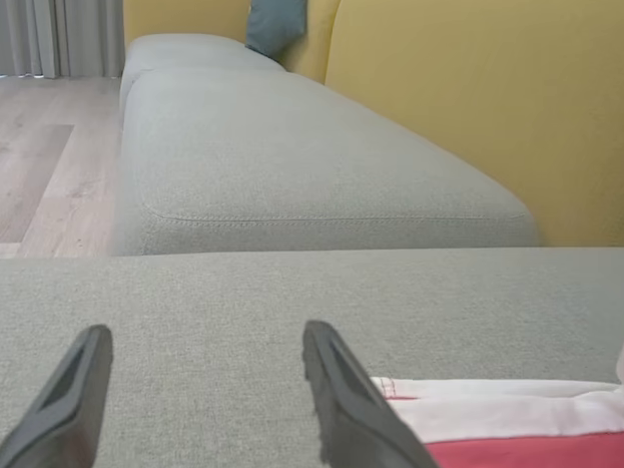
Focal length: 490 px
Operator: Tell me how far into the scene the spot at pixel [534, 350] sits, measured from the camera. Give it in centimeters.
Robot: Estimated at 32.3 cm.
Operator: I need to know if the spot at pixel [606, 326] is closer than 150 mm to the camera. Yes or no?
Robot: no
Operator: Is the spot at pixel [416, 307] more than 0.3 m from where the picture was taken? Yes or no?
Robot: yes
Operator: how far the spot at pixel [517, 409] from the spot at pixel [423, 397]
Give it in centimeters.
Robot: I'd say 4.1 cm.
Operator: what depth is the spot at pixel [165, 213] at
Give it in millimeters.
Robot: 569 mm, roughly.
